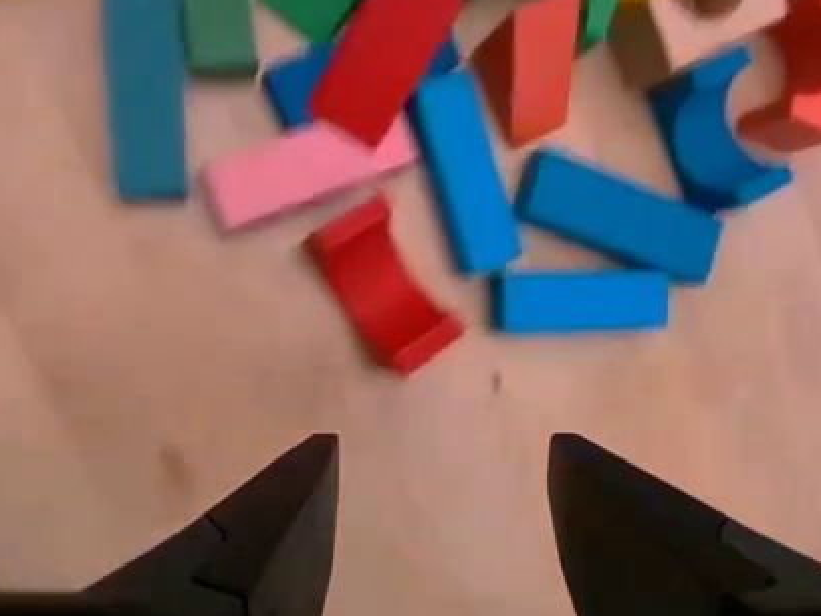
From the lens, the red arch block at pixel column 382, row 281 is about two hundred forty-three millimetres away.
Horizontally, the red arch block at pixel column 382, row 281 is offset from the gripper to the left.
